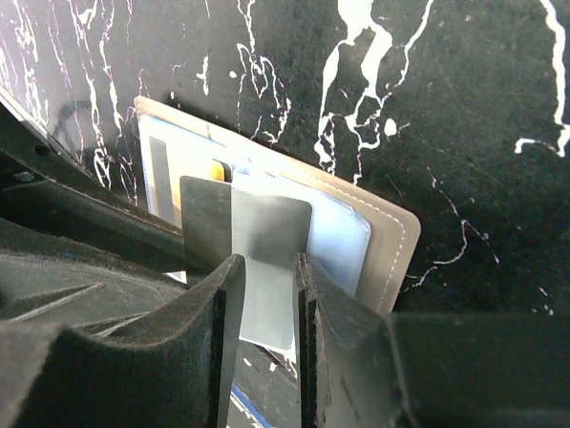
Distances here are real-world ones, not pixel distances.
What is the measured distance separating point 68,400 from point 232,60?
0.137 metres

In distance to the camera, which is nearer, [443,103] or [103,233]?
[443,103]

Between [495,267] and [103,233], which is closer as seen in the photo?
[495,267]

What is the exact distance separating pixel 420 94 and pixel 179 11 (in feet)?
0.375

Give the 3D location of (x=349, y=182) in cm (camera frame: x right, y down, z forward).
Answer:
(2.2, -1.1, 12.8)

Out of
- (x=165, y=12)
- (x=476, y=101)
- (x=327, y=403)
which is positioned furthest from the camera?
(x=165, y=12)

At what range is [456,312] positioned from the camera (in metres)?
0.116

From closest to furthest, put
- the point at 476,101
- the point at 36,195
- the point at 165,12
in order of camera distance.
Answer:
1. the point at 476,101
2. the point at 36,195
3. the point at 165,12

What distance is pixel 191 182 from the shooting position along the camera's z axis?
14.9cm

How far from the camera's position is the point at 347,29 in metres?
0.109

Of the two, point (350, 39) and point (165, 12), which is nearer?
point (350, 39)

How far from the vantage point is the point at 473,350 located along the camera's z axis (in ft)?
0.104

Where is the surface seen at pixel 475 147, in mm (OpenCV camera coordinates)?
(49, -17, 95)

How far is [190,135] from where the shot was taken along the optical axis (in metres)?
0.168

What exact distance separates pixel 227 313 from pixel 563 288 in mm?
87

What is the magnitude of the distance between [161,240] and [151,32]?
101 millimetres

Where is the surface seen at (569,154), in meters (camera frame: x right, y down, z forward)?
(0.063, -0.013, 0.082)

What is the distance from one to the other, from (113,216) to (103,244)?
0.012 m

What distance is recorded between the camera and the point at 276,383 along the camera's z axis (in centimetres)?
22.2

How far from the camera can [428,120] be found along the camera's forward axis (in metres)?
0.102

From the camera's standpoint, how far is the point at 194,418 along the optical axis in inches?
2.75

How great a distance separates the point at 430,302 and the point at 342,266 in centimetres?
3.2

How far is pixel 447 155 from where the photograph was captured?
101 millimetres
